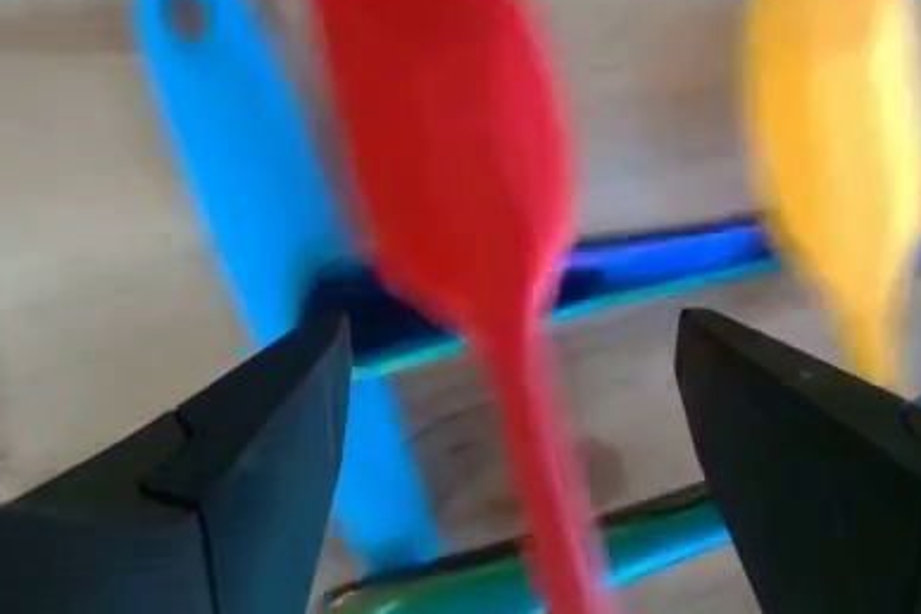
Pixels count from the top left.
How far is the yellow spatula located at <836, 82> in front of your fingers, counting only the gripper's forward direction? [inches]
1.9 in more.
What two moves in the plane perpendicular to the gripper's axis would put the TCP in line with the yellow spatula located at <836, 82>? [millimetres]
Shift 62 mm right and 26 mm up.
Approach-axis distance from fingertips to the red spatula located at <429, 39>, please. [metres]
0.037 m or so.
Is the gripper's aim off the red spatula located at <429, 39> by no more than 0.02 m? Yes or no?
no
